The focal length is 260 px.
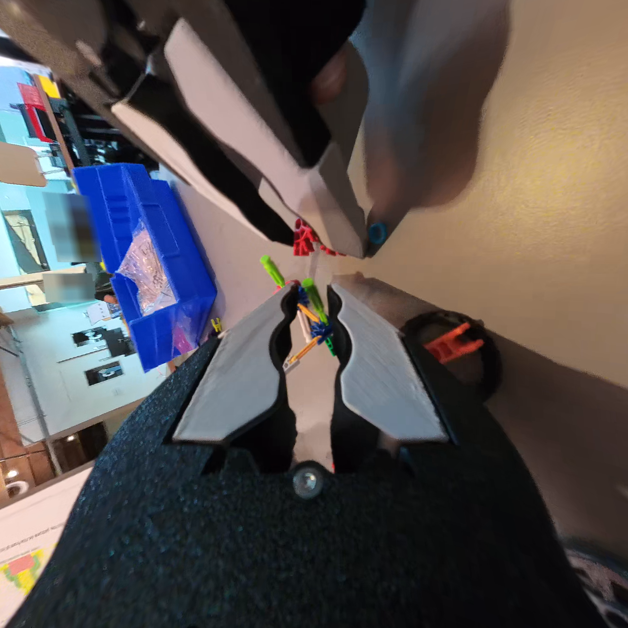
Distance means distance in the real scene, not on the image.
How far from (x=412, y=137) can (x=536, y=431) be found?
122 millimetres

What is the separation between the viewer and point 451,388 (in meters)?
0.07

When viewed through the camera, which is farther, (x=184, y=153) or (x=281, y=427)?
(x=184, y=153)

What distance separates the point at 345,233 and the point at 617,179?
0.256ft

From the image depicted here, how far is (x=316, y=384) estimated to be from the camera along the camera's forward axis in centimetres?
21.7

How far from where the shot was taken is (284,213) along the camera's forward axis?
0.18 meters

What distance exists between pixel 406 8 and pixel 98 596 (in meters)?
0.17

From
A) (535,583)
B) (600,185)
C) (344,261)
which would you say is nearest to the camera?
(535,583)

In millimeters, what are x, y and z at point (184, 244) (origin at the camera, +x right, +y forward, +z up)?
(-166, 338, 90)

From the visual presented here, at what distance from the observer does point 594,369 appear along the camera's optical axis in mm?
82

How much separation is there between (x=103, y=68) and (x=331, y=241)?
0.294 feet

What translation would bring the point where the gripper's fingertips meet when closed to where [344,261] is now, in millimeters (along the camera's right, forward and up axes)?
(17, 0, 15)

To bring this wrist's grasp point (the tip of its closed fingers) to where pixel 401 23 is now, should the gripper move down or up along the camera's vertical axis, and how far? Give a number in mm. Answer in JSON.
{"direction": "up", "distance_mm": 90}

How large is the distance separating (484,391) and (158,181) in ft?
1.44

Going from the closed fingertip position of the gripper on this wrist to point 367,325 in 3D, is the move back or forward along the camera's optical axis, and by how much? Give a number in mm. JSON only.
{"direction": "back", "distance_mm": 51}

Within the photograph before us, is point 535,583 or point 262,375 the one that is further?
point 262,375

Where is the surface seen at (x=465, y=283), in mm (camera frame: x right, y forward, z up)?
(60, 104, 12)

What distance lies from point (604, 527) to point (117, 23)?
0.675 feet

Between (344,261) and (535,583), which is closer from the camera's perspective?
(535,583)

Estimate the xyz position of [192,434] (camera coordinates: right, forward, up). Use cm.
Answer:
(-2.9, 6.4, -2.9)

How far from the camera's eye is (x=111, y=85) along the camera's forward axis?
0.09 meters

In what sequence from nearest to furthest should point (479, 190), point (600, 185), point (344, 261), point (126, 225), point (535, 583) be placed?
1. point (535, 583)
2. point (600, 185)
3. point (479, 190)
4. point (344, 261)
5. point (126, 225)

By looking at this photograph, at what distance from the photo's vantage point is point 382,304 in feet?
0.46

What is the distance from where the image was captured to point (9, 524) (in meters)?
0.30

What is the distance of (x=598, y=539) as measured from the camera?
0.09m

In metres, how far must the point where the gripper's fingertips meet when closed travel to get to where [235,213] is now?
0.06

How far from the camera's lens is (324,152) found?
0.262 feet
